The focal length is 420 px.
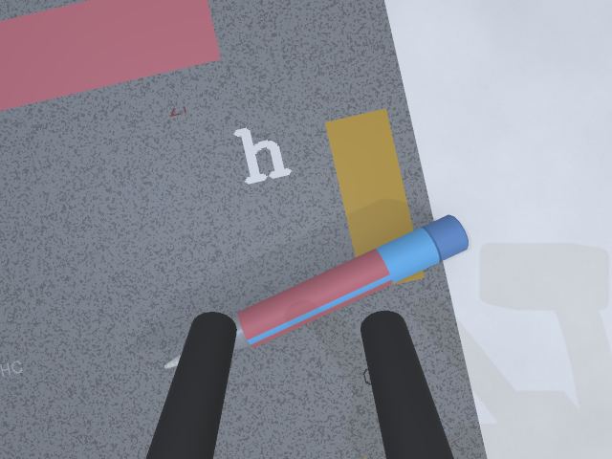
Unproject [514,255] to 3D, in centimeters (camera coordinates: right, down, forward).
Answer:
(9.6, 1.2, 19.4)

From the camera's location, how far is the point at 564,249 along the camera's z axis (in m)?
0.194

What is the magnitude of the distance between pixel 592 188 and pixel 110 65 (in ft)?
0.749

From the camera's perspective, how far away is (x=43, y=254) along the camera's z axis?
19.2cm

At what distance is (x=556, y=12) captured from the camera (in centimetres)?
19.3

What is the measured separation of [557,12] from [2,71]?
0.841ft

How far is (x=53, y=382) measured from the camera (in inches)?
7.58

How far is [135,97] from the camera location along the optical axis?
19.2cm

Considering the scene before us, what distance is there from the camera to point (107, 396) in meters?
0.193

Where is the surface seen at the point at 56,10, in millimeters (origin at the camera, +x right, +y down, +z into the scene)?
(-115, -101, 191)

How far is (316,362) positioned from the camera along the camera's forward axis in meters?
0.193

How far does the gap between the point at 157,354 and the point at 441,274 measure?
0.136m

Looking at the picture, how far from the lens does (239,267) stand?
193 millimetres

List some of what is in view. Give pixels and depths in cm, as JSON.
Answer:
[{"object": "marker", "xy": [348, 282], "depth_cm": 17.6}]

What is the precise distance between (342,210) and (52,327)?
145 mm
